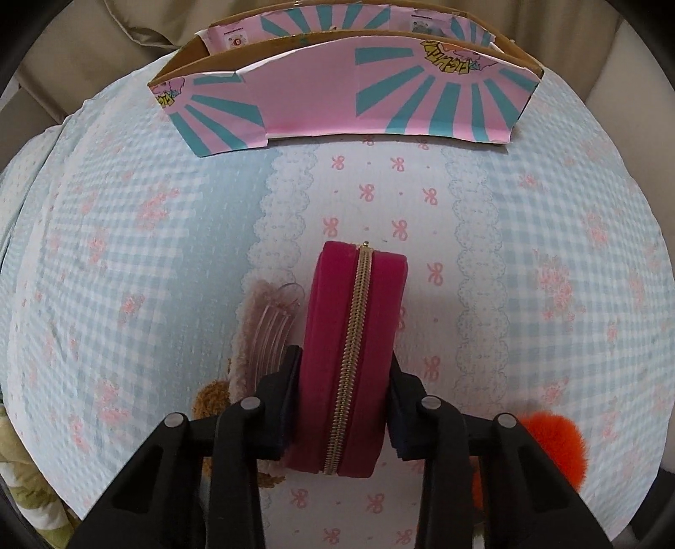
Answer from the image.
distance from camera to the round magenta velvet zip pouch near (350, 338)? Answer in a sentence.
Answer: The depth of the round magenta velvet zip pouch near (350, 338) is 0.088m.
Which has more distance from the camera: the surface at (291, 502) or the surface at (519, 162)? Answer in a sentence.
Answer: Of the surface at (519, 162) and the surface at (291, 502), the one farther from the camera is the surface at (519, 162).
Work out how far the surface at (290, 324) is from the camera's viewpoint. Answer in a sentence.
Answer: The surface at (290, 324) sits 0.148m from the camera.
